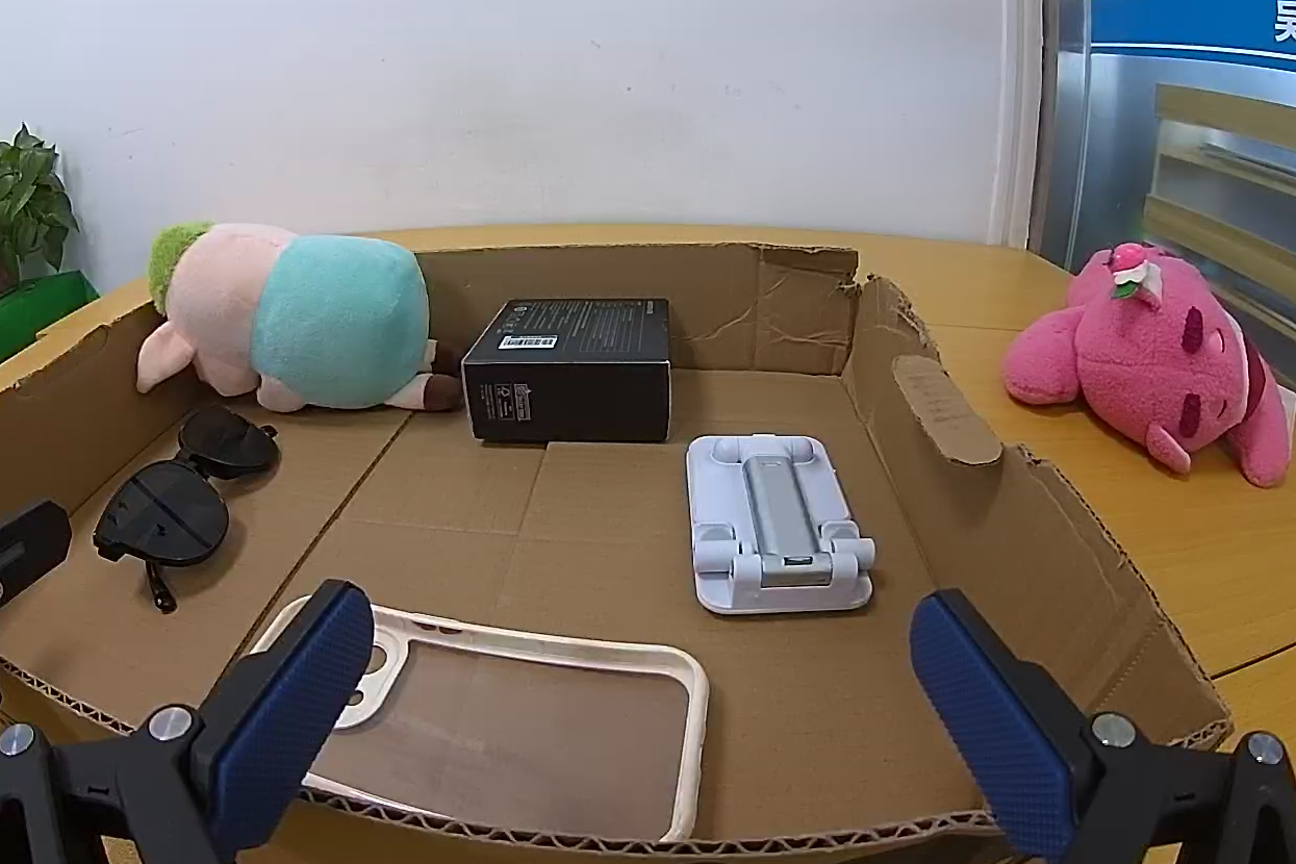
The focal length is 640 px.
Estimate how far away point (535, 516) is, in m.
0.27
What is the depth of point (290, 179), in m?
0.85
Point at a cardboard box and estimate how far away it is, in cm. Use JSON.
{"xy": [873, 804], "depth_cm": 14.4}
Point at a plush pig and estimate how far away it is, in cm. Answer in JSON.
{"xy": [283, 314], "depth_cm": 29.8}
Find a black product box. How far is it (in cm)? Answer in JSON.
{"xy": [556, 366], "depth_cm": 29.9}
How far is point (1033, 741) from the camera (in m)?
0.06
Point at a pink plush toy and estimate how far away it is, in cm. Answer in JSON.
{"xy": [1140, 342], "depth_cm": 29.0}
